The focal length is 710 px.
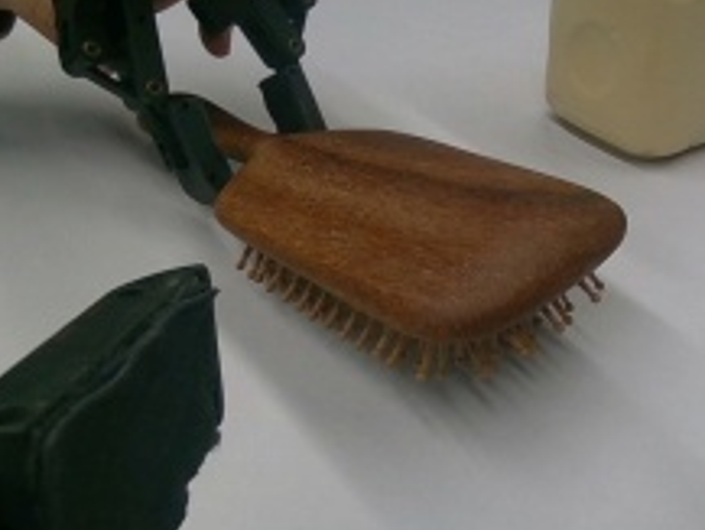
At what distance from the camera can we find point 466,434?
19.5 cm

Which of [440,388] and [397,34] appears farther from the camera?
[397,34]

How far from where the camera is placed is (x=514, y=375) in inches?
8.29

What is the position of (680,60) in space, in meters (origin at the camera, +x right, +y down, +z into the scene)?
(0.135, -0.085, 0.272)

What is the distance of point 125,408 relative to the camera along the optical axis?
74 mm

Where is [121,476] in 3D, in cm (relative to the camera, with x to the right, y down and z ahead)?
(-2.2, 2.1, 7.4)

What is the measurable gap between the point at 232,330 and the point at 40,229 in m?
0.104

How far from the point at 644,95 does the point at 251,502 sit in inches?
8.69

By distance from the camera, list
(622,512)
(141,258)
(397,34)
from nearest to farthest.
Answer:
(622,512) → (141,258) → (397,34)

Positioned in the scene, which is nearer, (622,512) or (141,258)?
(622,512)

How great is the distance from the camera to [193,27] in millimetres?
478

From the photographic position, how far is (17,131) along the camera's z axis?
366 mm

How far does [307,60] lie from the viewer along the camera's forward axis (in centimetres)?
42.6

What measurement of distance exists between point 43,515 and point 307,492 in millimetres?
128

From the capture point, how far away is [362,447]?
195mm

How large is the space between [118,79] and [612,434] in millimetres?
204

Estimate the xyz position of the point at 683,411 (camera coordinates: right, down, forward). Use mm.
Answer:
(95, 42, 192)

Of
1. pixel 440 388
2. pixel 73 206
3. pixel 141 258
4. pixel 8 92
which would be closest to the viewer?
pixel 440 388

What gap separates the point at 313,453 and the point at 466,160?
99 millimetres

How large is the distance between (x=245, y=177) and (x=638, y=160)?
0.180 m

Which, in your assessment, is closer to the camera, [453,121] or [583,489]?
[583,489]

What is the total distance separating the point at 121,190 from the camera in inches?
12.42

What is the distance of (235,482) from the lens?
190 millimetres
